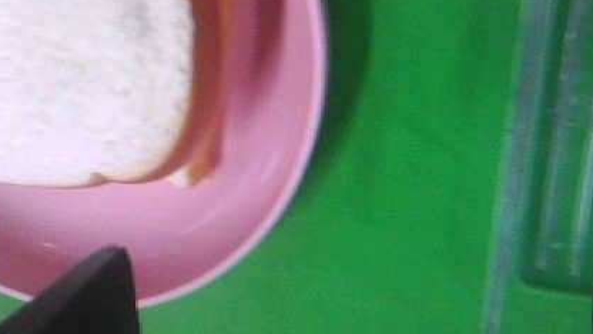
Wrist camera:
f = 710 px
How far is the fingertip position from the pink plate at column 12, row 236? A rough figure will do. 9 inches
